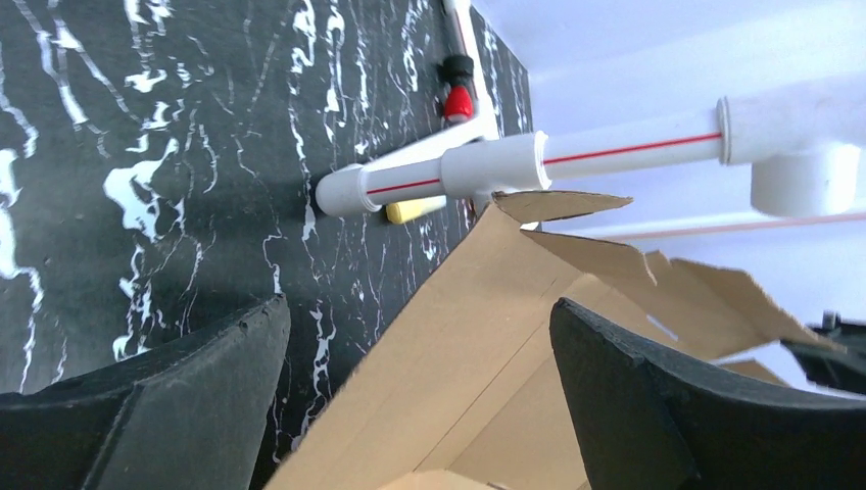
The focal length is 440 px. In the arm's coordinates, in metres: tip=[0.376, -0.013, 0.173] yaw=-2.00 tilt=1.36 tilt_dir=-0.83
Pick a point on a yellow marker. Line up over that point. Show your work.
Yellow marker: at (398, 218)
Spot straight below the gripper: (145, 318)
Gap right in the picture ≈ 0.211 m
Gap up in the picture ≈ 0.110 m
Picture right, in the arm's axes = (cos(yaw), sin(yaw)) = (cos(-2.00), sin(-2.00)) = (-0.416, -0.909)
Picture up, in the arm's axes = (-sin(yaw), cos(yaw)) = (0.909, -0.416)
Move = gap right · picture right + gap up · picture up = 0.211 · (-0.416, -0.909) + 0.110 · (0.909, -0.416) = (0.012, -0.238) m
New position = tip + move = (0.376, -0.013) + (0.012, -0.238) = (0.388, -0.251) m
Length of the move = √(0.012² + (-0.238)²) = 0.238 m
Lined up before moving (within 0.02 m)? 0.238 ≥ 0.02, so no
